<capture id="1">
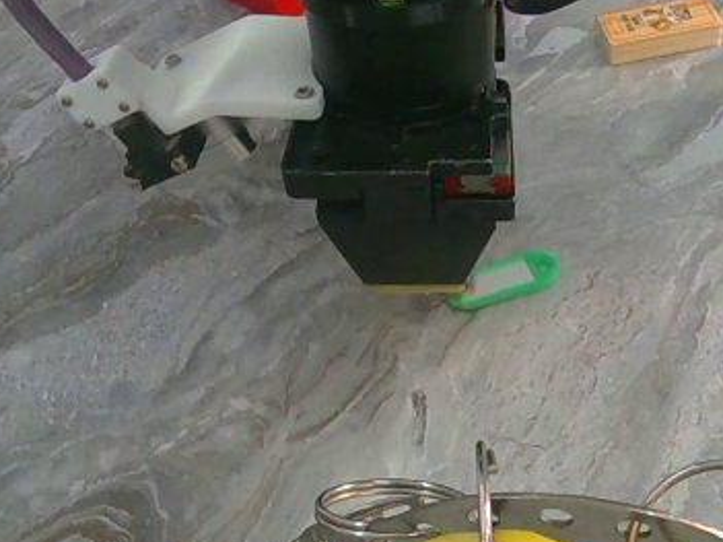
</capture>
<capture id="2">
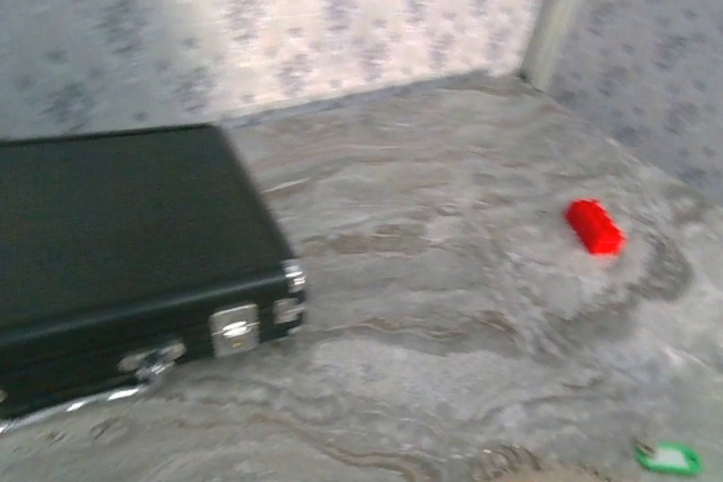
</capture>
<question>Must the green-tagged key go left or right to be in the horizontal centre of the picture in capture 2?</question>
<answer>Left.</answer>
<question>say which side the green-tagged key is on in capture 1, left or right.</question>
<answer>Right.</answer>
